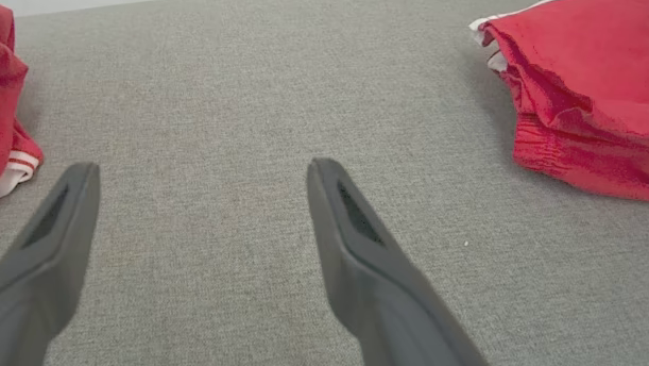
Query: the surface at (55,248) vs the surface at (450,48), which is further away
Result: the surface at (450,48)
Query: Can you tell how far the surface at (592,59) is from the camera?
Result: 0.286 metres
Query: How far are the surface at (516,39) and the surface at (300,5) from each other?
Result: 0.204 metres
Query: In terms of depth, which comes first from the camera: the surface at (152,142) or the surface at (300,5)?
Result: the surface at (152,142)
Query: Tell me if the surface at (51,78) is beyond 0.7 metres from the camera. (yes/no)
Result: no
Query: depth from camera for the surface at (516,39)
Result: 0.291 metres
